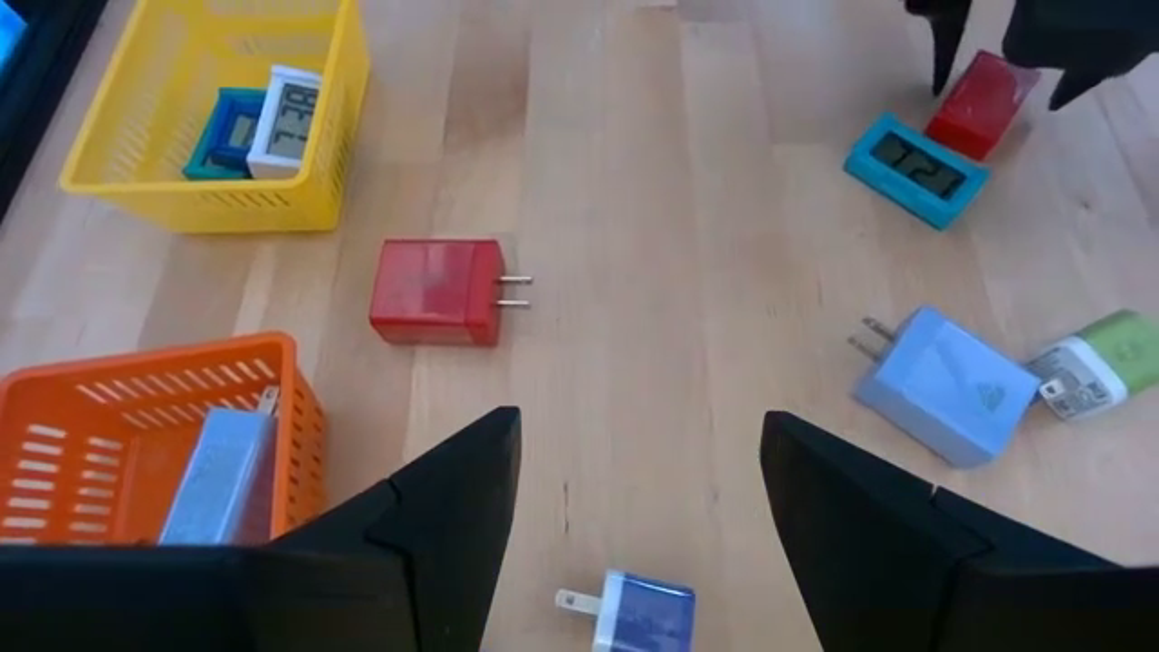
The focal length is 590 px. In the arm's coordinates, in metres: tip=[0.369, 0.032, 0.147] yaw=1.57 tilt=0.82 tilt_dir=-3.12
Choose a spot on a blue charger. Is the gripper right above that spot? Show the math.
Blue charger: pixel (632, 613)
Where the gripper would land: (620, 541)
Gap right in the picture: about 0.004 m
Gap up in the picture: about -0.028 m
Picture right, in the arm's axes = (cos(yaw), sin(yaw)) = (cos(1.57), sin(1.57)) = (0.001, 1.000)
Picture up, in the arm's axes = (-sin(yaw), cos(yaw)) = (-1.000, 0.001)
Move = gap right * picture right + gap up * picture up = 0.004 * (0.001, 1.000) + (-0.028) * (-1.000, 0.001) = (0.028, 0.004) m
New position = tip + move = (0.369, 0.032) + (0.028, 0.004) = (0.397, 0.036) m
Distance to move = sqrt(0.028^2 + 0.004^2) = 0.028 m
Lined up (within 0.02 m)? 0.028 >= 0.02, so no
